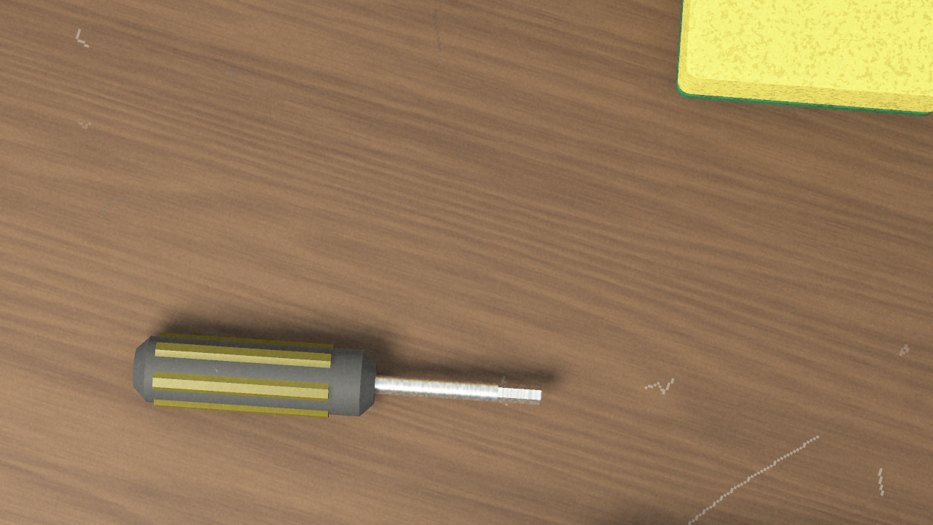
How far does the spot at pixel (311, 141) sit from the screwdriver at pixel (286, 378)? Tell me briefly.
Around 0.057 m.
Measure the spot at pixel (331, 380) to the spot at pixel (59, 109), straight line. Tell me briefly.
I'd say 0.092 m.
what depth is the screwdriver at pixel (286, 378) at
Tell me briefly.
Approximately 0.576 m.
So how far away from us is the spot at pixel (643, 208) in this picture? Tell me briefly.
Maybe 0.595 m.
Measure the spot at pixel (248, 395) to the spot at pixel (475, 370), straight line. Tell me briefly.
Best guess: 0.053 m.
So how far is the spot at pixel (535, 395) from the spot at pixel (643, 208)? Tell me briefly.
Close to 0.051 m.
